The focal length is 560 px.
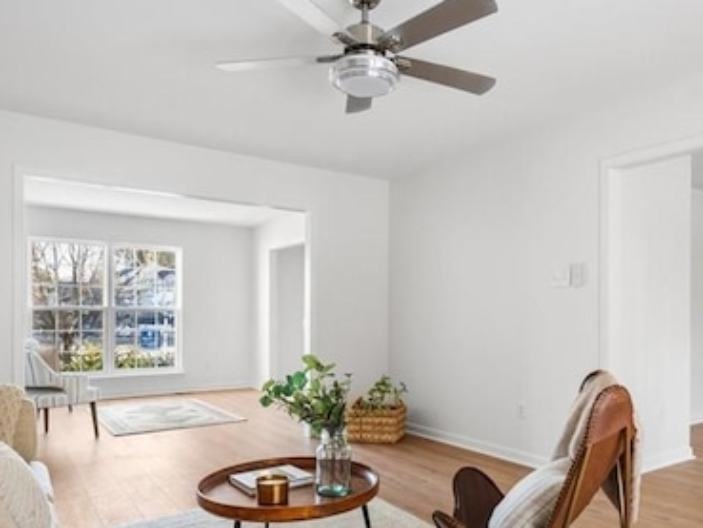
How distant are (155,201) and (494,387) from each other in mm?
4829

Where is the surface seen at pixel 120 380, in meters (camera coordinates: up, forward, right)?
(-1.64, 8.14, -3.16)

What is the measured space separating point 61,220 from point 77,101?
171 inches

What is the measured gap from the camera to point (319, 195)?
5.59 metres

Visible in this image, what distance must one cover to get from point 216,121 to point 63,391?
2843mm

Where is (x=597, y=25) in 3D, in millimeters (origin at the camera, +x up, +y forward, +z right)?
(1144, 2714, 1194)

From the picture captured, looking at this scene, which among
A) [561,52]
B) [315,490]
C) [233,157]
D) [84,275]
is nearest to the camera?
[315,490]

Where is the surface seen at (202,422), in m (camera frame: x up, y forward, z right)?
(-1.69, 6.05, -1.55)

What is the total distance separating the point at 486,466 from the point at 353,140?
2.78 meters

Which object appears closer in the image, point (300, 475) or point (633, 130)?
point (300, 475)

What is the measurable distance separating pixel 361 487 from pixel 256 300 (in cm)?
691

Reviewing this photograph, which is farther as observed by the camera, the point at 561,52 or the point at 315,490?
the point at 561,52

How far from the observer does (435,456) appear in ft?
14.5

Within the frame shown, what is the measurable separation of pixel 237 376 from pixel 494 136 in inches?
236

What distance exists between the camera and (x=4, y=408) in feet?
10.1

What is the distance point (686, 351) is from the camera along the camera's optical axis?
4334mm

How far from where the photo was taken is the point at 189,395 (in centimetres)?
819

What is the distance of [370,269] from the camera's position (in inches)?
229

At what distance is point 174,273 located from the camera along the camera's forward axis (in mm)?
8675

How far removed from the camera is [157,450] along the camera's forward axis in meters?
4.82

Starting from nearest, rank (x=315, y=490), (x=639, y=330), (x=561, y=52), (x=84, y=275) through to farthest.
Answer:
(x=315, y=490)
(x=561, y=52)
(x=639, y=330)
(x=84, y=275)

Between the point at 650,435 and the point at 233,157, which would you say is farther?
the point at 233,157

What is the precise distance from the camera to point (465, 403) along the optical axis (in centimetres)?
478
